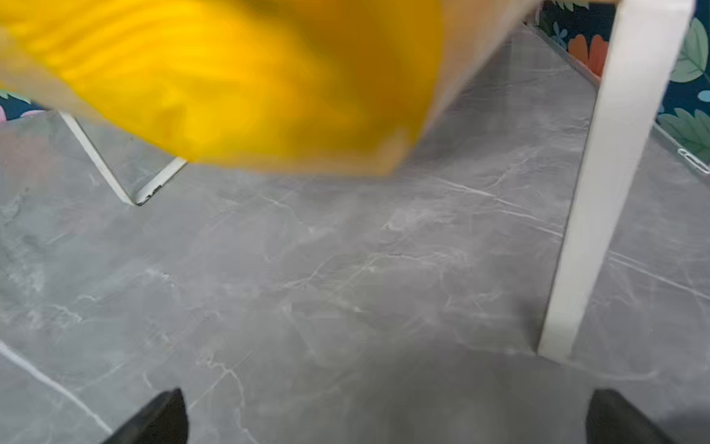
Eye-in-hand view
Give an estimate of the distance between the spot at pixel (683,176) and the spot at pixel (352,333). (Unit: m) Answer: 0.212
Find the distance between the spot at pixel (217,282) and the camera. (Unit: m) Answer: 0.247
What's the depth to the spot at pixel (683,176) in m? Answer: 0.229
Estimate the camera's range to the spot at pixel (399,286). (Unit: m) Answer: 0.223
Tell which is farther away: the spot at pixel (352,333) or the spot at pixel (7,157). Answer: spot at pixel (7,157)
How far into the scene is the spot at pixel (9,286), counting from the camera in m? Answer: 0.276
